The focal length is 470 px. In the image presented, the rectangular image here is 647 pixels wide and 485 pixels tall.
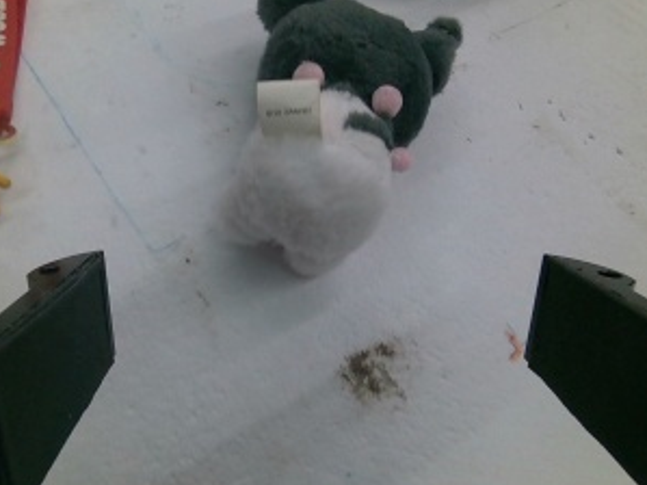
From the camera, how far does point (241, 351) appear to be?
15.6cm

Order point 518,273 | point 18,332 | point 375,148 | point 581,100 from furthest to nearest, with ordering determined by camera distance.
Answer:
1. point 581,100
2. point 518,273
3. point 375,148
4. point 18,332

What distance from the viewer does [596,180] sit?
0.22m

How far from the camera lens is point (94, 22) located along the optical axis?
209 mm

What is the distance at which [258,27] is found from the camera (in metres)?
0.23

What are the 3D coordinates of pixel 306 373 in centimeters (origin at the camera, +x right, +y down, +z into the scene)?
(-0.6, 4.4, 15.8)

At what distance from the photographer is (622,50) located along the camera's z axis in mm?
272

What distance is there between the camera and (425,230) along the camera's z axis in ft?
0.64

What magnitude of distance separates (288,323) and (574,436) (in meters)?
0.10

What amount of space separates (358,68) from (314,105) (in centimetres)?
3.5

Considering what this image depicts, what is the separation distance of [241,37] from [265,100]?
11.1 centimetres

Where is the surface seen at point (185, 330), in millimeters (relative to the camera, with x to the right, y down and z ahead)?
(-47, 30, 155)

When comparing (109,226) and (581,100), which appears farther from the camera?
(581,100)

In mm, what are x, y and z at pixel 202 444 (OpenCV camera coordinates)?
(-38, 63, 141)

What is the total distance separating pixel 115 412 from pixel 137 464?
0.056ft

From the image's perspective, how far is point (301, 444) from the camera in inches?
5.82

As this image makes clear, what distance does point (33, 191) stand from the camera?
166 millimetres

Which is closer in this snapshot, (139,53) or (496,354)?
(496,354)

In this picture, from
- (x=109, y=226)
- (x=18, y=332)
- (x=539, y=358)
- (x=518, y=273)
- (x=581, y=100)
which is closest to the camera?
(x=18, y=332)

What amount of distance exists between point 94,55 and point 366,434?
7.56 inches

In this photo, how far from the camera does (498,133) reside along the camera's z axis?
226 mm

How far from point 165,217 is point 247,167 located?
53 mm

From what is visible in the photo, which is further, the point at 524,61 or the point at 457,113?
the point at 524,61
